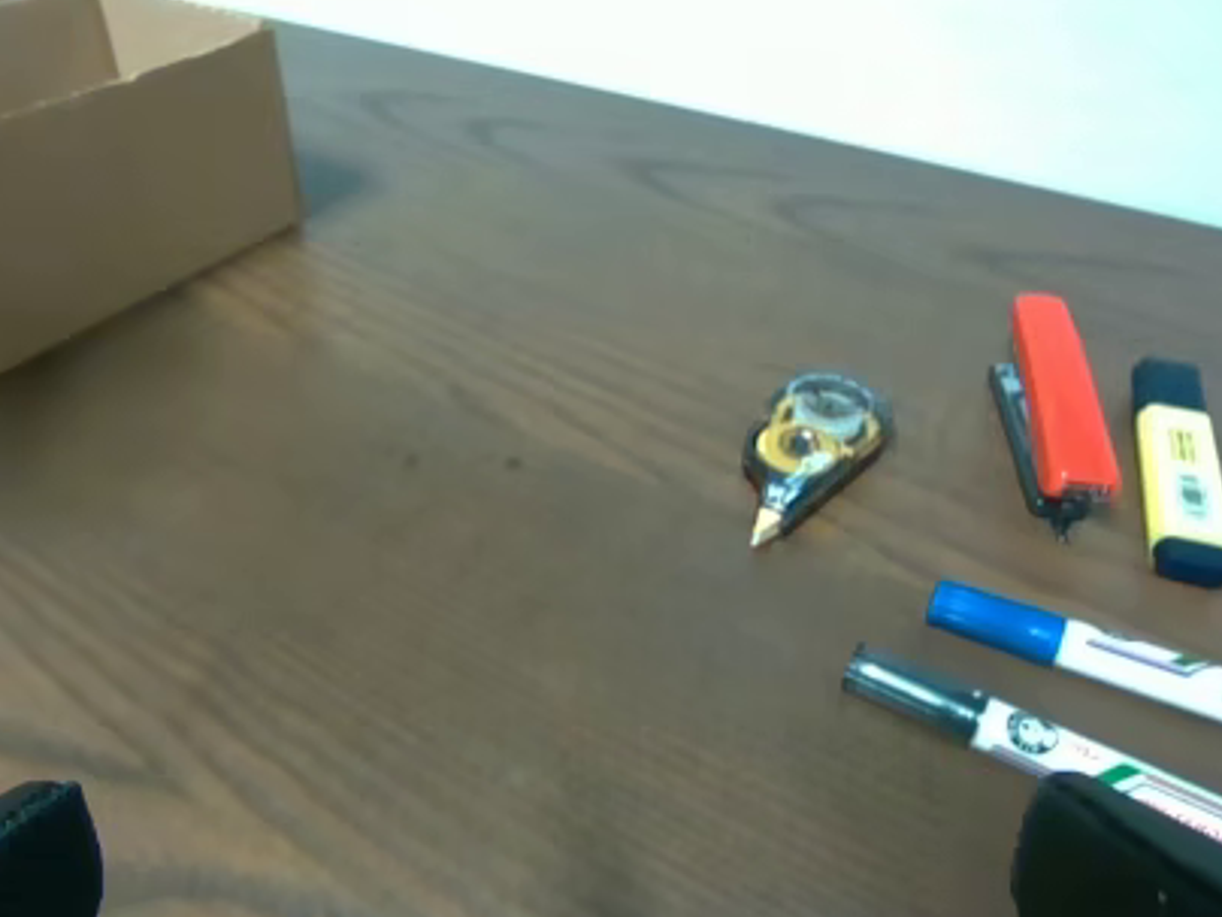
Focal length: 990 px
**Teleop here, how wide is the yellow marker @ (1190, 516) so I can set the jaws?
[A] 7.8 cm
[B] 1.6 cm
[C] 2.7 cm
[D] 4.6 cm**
[C] 2.7 cm

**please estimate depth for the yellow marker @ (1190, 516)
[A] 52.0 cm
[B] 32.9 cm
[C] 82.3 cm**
[B] 32.9 cm

